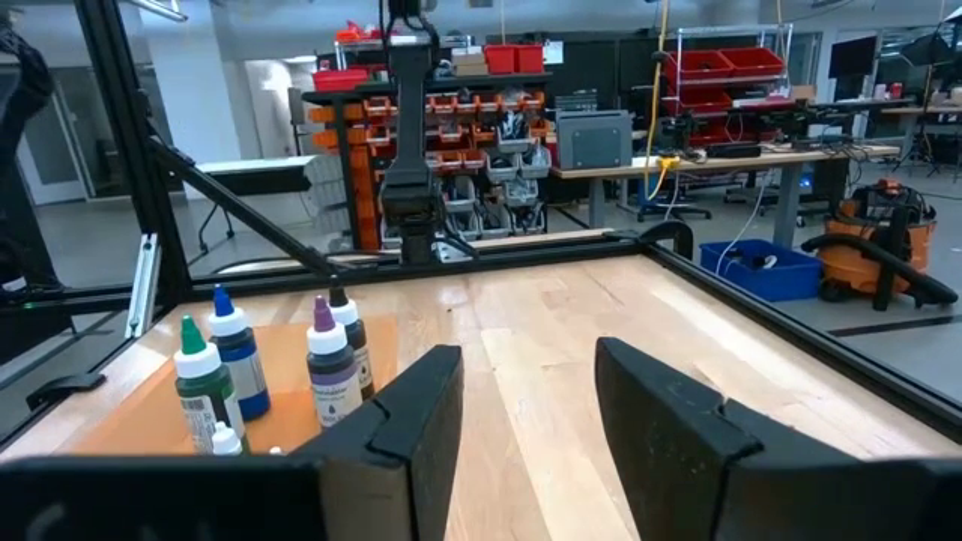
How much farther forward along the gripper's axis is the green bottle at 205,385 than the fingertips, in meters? Something like 0.16 meters.
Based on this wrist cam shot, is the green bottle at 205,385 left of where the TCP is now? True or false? true
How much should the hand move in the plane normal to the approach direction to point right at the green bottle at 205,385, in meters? Move the gripper 0.18 meters to the left and 0.11 meters down.
